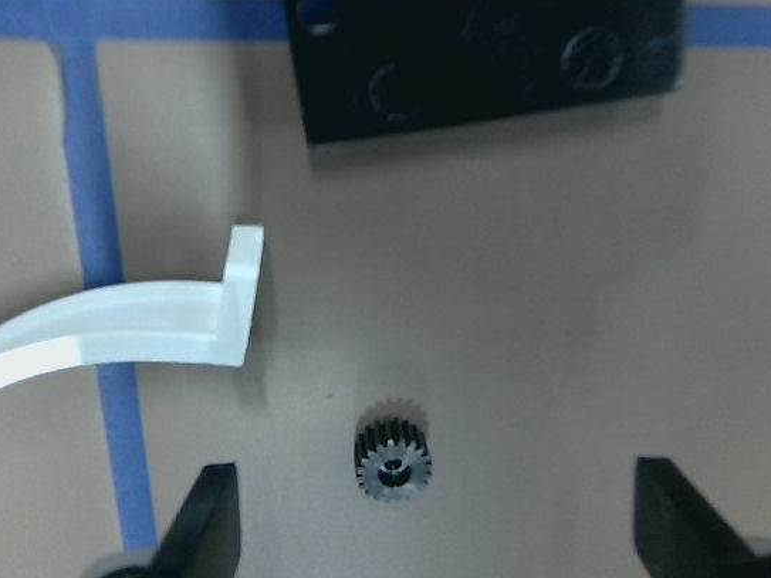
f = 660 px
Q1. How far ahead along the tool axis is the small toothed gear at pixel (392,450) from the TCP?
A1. 1.9 centimetres.

